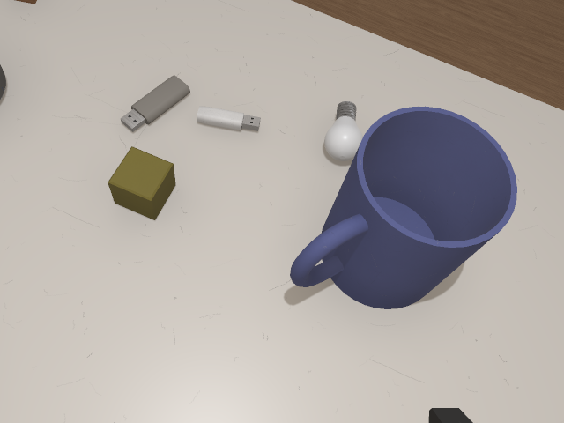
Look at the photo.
<question>Distance of the USB stick located at 155,103 from the lens?
1. 37 cm 2. 18 cm 3. 9 cm 4. 74 cm</question>
<answer>1.</answer>
<question>The point at 395,102 is how far from the point at 279,276?
1. 17 cm 2. 34 cm</question>
<answer>1.</answer>
<question>Roughly how far is the bulb located at 344,133 from the USB stick located at 155,103 in the actual scene?
1. 24 cm 2. 7 cm 3. 13 cm 4. 45 cm</question>
<answer>3.</answer>
<question>How far from the camera would you say the cube located at 143,182 is?
1. 45 cm 2. 64 cm 3. 32 cm</question>
<answer>3.</answer>
<question>The plug located at 227,119 or the point at 329,404: which one is nearer the camera?
1. the plug located at 227,119 2. the point at 329,404</question>
<answer>2.</answer>
<question>Compared with the point at 395,102, is the point at 471,10 farther from the camera?
1. No 2. Yes</question>
<answer>2.</answer>
